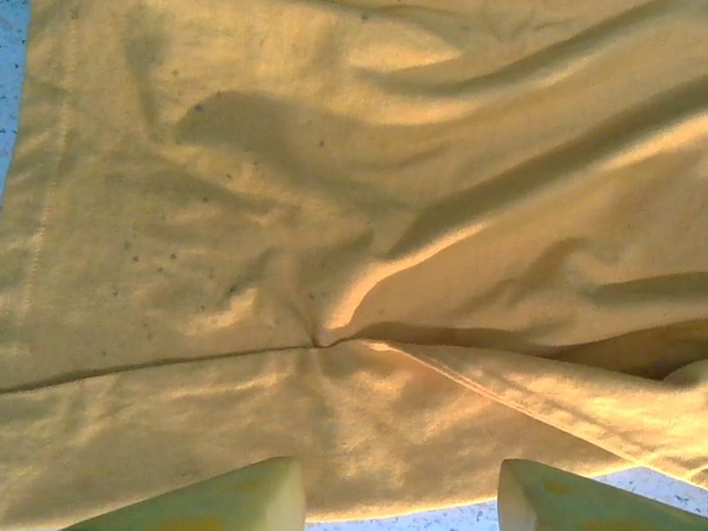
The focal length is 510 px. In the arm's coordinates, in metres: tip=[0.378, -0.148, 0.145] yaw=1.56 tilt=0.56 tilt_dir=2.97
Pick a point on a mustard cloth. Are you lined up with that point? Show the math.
Mustard cloth: pixel (402, 238)
Where the gripper would land: (371, 401)
Offset right in the image ~ 0.014 m
Offset up in the image ~ 0.071 m
Image right, in the arm's axes = (cos(yaw), sin(yaw)) = (cos(1.56), sin(1.56)) = (0.011, 1.000)
Image up, in the arm's axes = (-sin(yaw), cos(yaw)) = (-1.000, 0.011)
Move = offset right * image right + offset up * image up = 0.014 * (0.011, 1.000) + 0.071 * (-1.000, 0.011) = (-0.071, 0.015) m
Goal = tip + move = (0.378, -0.148) + (-0.071, 0.015) = (0.307, -0.133) m
Distance to move = sqrt((-0.071)**2 + 0.015**2) = 0.073 m
Lined up (within 0.02 m)? 0.073 >= 0.02, so no
